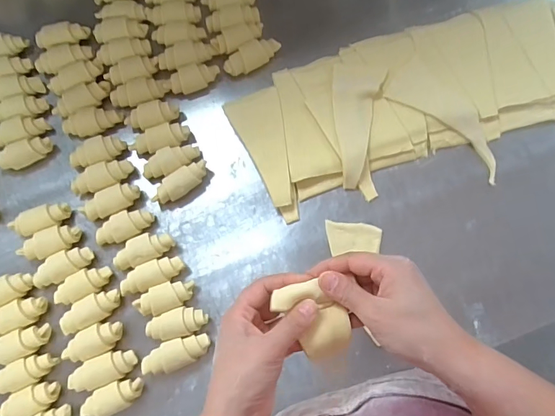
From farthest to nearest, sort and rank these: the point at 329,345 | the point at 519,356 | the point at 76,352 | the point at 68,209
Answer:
the point at 519,356, the point at 68,209, the point at 76,352, the point at 329,345

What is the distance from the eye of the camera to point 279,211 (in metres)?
0.564

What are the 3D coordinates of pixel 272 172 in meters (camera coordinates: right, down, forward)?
(-0.006, -0.048, 0.567)

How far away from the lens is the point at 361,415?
1.140ft

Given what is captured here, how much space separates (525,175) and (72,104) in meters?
0.628

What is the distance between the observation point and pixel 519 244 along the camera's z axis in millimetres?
551

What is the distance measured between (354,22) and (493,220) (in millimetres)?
349

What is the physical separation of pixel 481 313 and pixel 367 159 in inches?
9.50

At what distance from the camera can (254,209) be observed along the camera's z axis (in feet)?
1.868

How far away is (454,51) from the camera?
59.6 centimetres

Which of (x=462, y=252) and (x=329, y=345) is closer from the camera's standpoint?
(x=329, y=345)

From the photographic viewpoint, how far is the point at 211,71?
1.953 feet

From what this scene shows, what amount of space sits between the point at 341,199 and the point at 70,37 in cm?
45.7

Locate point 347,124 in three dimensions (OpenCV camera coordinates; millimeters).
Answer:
(93, -112, 563)

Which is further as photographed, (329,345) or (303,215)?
(303,215)

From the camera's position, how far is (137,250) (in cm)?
53.3

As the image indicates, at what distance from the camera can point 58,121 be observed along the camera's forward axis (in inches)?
23.98

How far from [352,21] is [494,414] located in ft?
1.787

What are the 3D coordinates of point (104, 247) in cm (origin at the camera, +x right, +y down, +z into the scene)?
(-23.2, 5.3, 56.5)

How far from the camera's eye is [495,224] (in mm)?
554

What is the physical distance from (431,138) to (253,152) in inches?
9.62

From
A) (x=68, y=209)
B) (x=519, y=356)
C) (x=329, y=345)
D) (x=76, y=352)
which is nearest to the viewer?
(x=329, y=345)

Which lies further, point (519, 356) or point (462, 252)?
point (519, 356)
